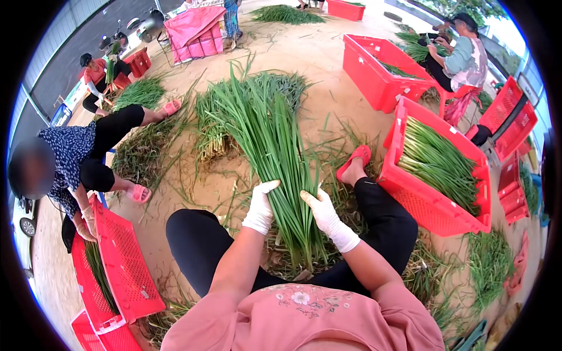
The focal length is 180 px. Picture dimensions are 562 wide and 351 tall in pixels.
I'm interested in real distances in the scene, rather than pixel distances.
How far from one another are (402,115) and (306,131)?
500mm

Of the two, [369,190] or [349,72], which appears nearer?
[369,190]

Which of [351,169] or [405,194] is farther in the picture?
[351,169]

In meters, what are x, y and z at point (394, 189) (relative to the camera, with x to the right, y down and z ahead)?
(0.426, 0.058, 0.580)

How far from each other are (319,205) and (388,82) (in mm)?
810

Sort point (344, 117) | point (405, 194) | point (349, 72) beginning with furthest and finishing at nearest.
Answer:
1. point (349, 72)
2. point (344, 117)
3. point (405, 194)

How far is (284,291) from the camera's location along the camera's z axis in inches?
10.29

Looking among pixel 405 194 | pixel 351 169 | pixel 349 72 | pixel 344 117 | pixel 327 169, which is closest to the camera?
pixel 405 194

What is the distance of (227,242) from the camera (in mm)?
386

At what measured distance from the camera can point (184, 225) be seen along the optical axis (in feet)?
1.202

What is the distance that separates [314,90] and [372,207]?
33.37 inches

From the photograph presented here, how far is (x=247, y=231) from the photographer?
1.267ft

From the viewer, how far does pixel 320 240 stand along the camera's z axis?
18.19 inches

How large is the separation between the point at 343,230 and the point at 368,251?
0.078 meters

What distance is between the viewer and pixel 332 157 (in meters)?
0.850

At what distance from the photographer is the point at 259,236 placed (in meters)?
0.393

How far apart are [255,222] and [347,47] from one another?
125.5 cm

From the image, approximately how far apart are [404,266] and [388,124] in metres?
0.877

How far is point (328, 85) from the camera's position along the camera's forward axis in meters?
1.077

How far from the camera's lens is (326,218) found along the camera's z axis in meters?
0.385

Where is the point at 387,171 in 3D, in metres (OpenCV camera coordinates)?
(0.343, -0.010, 0.514)

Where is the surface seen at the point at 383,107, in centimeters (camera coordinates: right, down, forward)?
(63.5, -41.6, 94.1)
